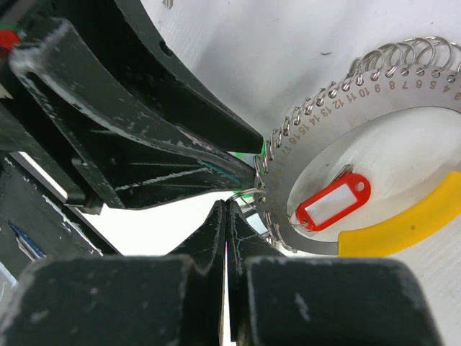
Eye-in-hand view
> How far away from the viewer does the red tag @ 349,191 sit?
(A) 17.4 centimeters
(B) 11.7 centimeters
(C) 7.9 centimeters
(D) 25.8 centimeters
(A) 17.4 centimeters
